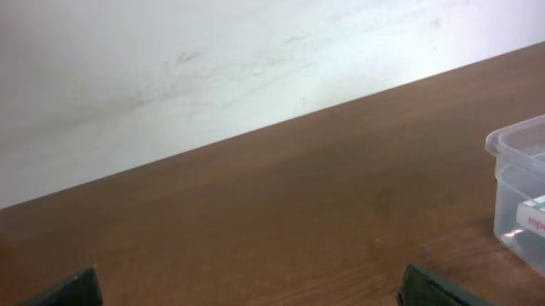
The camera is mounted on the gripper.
The lateral correction needed for the container @ [523, 233] is to the right.
The forward distance from the fingertips along the gripper's axis to the container @ [523, 233] is 13 centimeters.
